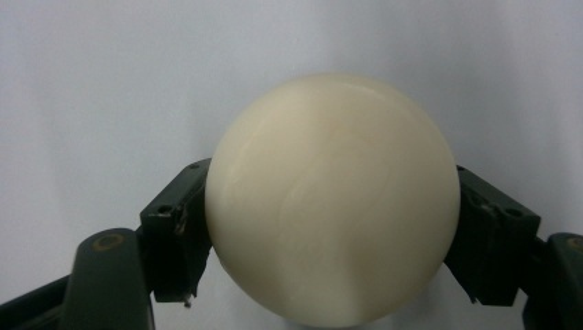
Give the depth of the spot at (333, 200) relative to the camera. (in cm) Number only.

6.1

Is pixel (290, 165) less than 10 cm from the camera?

Yes

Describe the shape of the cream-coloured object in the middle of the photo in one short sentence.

The object looks round, like a ball.

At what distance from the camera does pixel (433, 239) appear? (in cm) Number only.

6.5

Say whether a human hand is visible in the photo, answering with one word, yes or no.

No

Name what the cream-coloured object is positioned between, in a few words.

Two black gripper fingers

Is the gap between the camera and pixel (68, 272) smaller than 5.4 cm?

No

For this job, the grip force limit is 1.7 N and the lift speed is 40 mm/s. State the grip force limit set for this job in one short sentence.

The grip force limit is 1.7 N.

